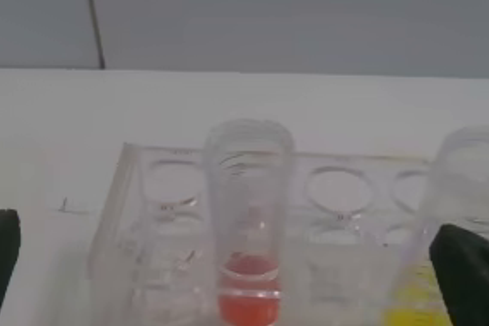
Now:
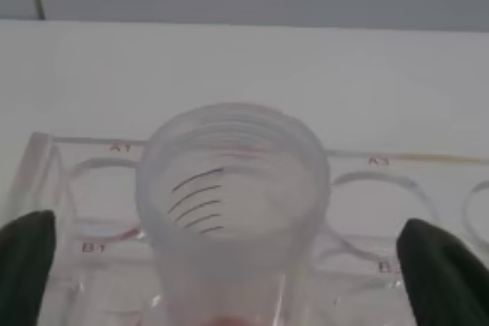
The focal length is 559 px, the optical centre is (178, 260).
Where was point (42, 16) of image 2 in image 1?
[103, 66]
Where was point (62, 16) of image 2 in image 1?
[121, 66]
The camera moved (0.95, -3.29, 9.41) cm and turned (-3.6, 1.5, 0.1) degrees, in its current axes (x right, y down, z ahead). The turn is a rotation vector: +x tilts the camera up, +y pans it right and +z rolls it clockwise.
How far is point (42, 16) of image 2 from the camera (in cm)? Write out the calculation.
Same point in image 1: (103, 66)
Lens distortion: small
Without the rotation = (103, 66) rotated by (3.6, -1.5, -0.1) degrees = (86, 25)
Parallax in x = 86 − 42 = 44 px
Pixels from centre = 86 − 178 = -92 px
Depth = (focal length × move right − pixels from centre × move ahead) / parallax = (559 × 0.95 − (-92) × 9.41) / 44 = (531.05 − (-865.72)) / 44 = 1396.77 / 44 = 31.7 cm
